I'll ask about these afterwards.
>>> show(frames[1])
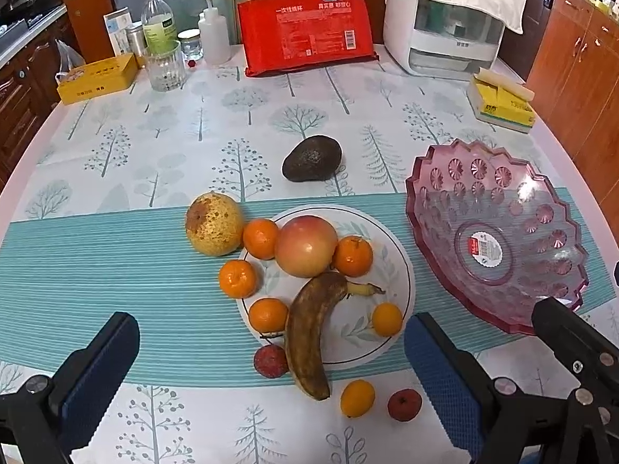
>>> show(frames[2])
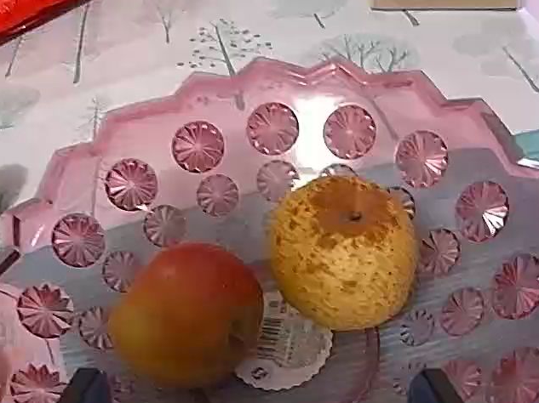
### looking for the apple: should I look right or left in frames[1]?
Right.

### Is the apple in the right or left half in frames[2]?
Left.

